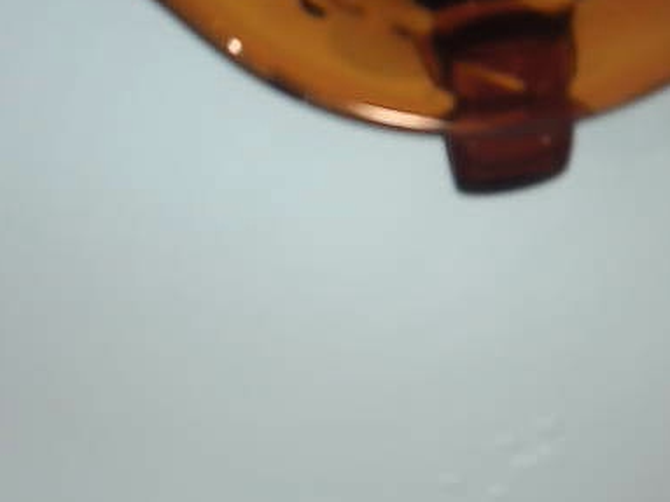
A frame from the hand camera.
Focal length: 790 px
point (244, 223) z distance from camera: 152 mm
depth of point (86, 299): 164 mm
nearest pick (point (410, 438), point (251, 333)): point (251, 333)
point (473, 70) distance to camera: 69 mm
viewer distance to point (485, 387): 187 mm
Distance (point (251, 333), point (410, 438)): 54 mm
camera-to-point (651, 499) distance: 220 mm
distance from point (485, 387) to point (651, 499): 71 mm
